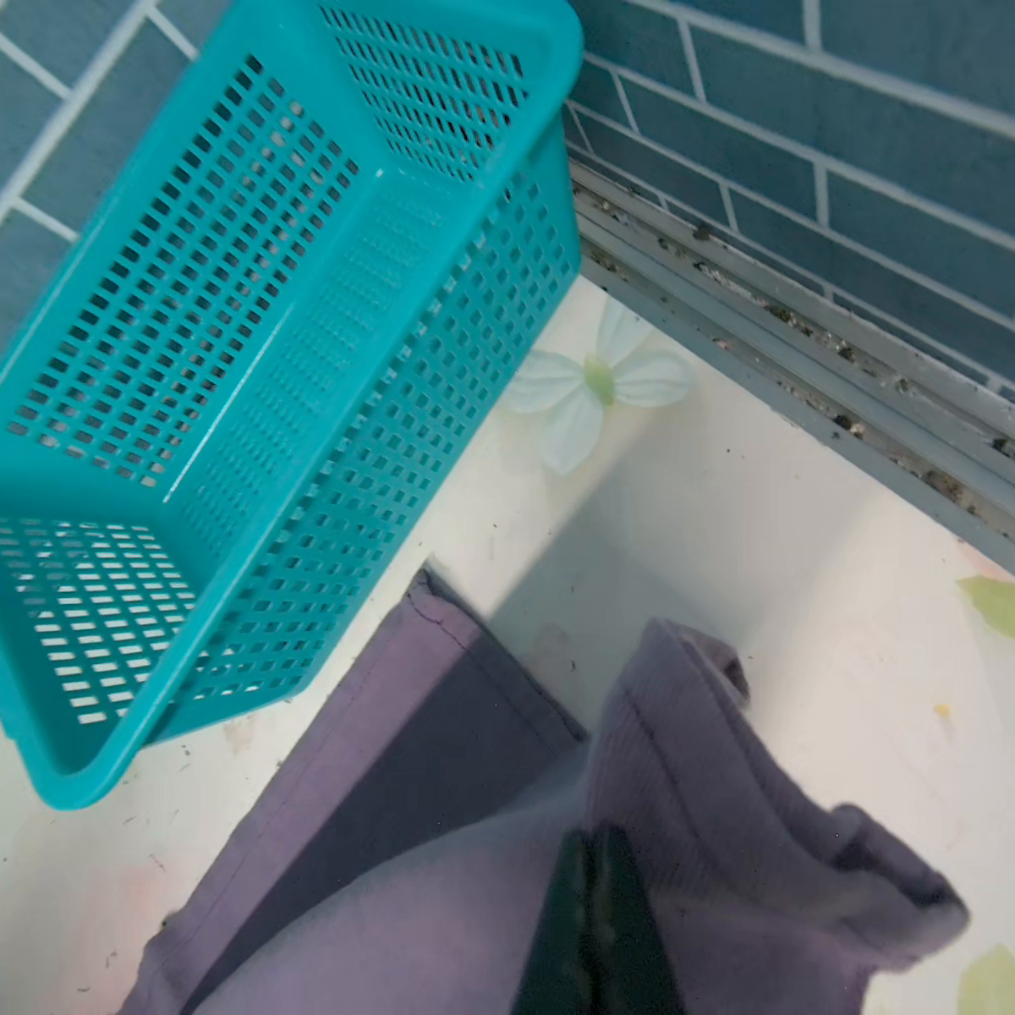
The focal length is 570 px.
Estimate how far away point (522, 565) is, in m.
0.289
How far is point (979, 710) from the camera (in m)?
0.205
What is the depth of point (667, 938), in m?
0.090
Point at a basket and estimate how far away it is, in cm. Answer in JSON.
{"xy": [52, 754], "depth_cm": 22.6}
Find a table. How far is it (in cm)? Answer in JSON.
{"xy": [775, 543], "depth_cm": 24.6}
